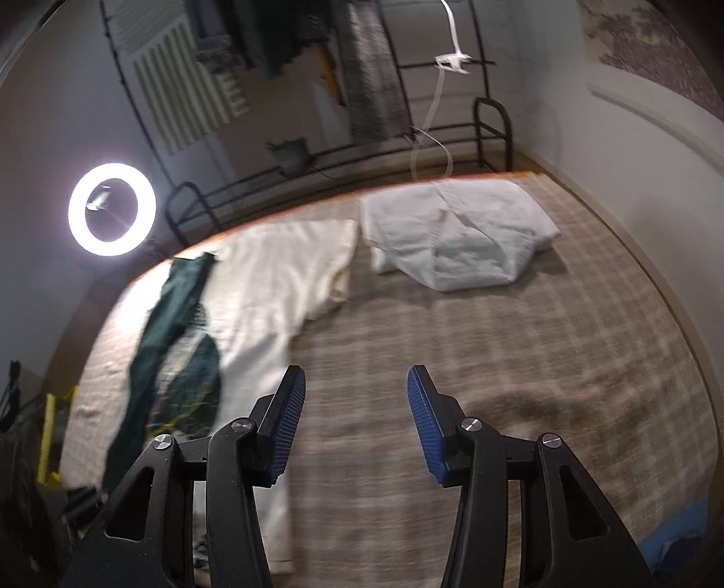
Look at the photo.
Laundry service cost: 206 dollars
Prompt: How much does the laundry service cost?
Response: The laundry service costs 206 dollars.

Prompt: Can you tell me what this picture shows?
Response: A two-fingered black gripper reaches over a checked cloth surface with a cream and green garment and a folded white cloth item on it, while a lit ring light glows on the left and clothes hang behind.

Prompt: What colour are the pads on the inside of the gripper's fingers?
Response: Blue

Prompt: At what distance from the camera does the spot at [129, 387] appear? Answer in inches. Number only.
Response: 13

Prompt: Which one is farther, camera-wise: the point at [456, 236] or the plaid bedcover at [520, 353]?
Response: point at [456, 236]

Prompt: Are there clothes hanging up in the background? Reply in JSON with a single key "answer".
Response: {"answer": "yes"}

Prompt: What is the true 3D distance from the plaid bedcover at [520, 353] to the point at [456, 236]? Answer in inches. Number only.
Response: 6

